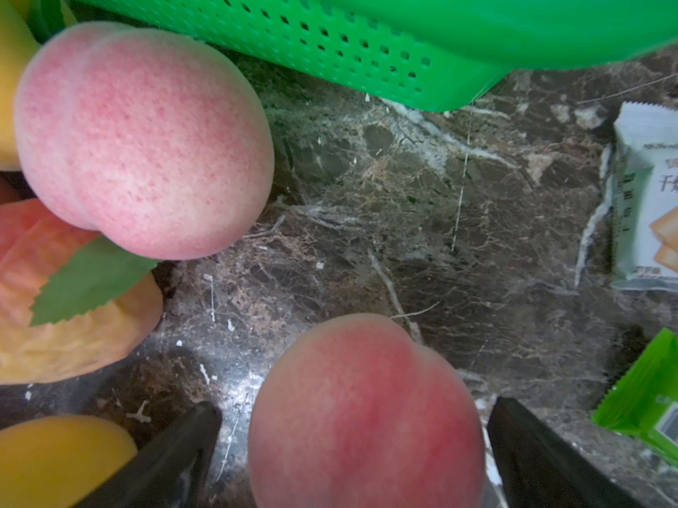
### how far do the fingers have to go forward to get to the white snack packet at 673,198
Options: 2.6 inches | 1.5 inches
2.6 inches

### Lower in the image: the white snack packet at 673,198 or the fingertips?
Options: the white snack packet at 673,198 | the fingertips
the fingertips

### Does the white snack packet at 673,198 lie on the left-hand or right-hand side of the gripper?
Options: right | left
right

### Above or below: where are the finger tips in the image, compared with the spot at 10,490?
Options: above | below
above

